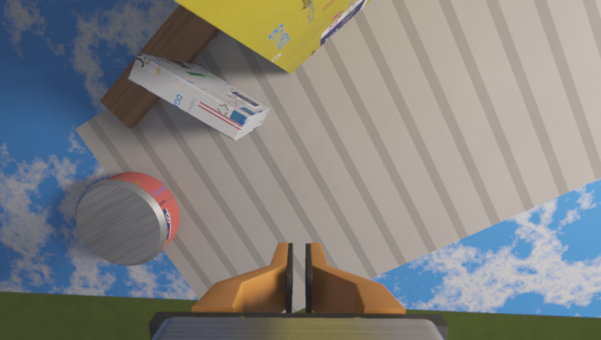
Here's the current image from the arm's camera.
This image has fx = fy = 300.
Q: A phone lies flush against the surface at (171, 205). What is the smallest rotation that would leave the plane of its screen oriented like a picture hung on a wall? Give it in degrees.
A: about 0 deg
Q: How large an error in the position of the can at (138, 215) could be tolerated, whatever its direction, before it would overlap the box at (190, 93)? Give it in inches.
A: about 3.8 inches
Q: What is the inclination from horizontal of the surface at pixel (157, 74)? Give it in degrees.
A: about 0 deg
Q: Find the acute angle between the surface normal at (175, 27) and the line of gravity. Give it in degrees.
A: about 0 deg
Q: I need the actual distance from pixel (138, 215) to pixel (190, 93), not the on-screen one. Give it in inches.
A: about 5.7 inches
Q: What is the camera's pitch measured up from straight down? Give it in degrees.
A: about 15 deg
